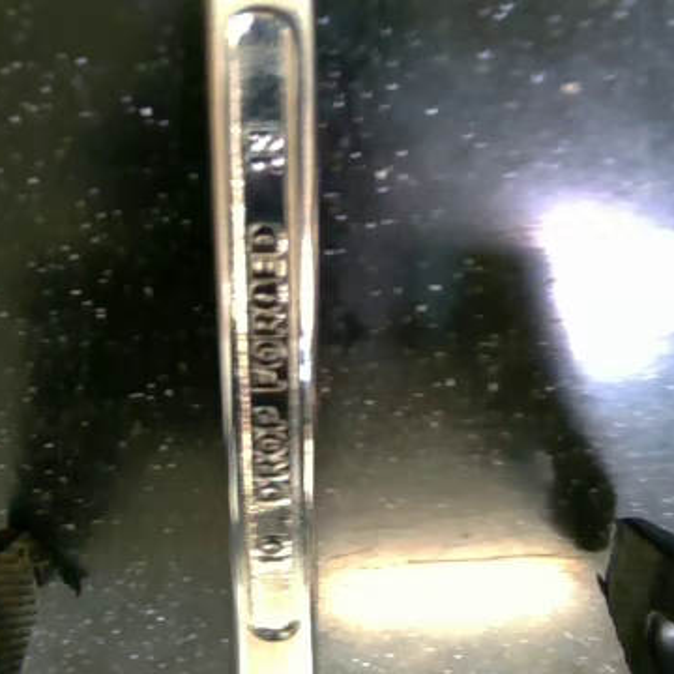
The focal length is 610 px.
Point to a silver wrench, then give the depth in cm.

x=264, y=337, 8.5 centimetres

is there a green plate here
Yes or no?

no

